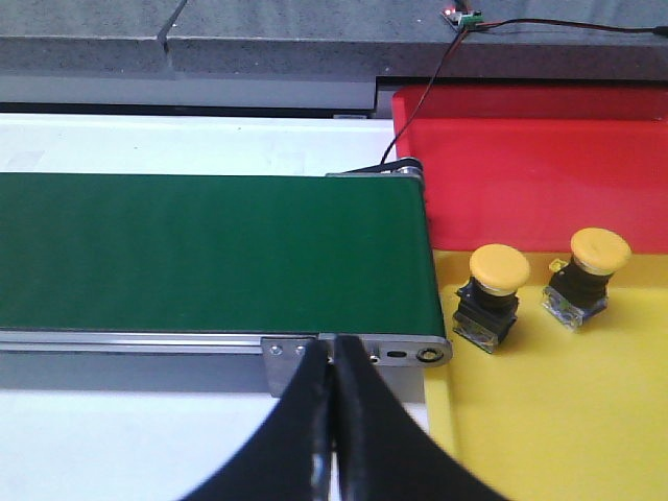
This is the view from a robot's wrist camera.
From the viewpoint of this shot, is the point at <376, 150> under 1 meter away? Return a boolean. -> true
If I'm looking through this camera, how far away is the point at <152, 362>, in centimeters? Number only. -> 37.6
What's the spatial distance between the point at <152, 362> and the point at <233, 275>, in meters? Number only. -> 0.099
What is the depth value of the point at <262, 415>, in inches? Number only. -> 13.7
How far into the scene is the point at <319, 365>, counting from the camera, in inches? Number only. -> 3.8
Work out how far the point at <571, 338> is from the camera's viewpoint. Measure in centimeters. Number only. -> 38.6
